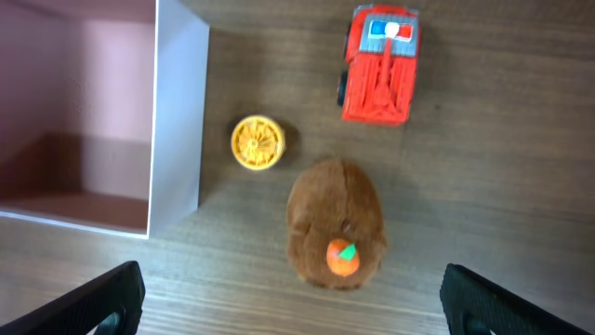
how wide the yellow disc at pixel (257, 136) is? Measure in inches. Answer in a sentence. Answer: A gripper closing on the yellow disc at pixel (257, 136) needs an opening of about 2.0 inches.
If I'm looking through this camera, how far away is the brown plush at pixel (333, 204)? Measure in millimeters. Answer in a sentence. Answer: Seen from the camera, the brown plush at pixel (333, 204) lies at a depth of 217 millimeters.
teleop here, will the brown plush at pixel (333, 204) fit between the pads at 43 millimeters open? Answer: No
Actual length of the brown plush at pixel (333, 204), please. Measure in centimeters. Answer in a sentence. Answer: Lengthwise, the brown plush at pixel (333, 204) comes in at around 10.0 centimeters.
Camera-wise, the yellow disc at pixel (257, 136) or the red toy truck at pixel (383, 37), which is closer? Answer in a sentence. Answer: The nearer to the camera, of the yellow disc at pixel (257, 136) and the red toy truck at pixel (383, 37), is the red toy truck.
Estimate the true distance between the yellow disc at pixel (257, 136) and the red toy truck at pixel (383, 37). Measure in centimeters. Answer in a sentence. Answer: The distance from the yellow disc at pixel (257, 136) to the red toy truck at pixel (383, 37) is 13.7 centimeters.
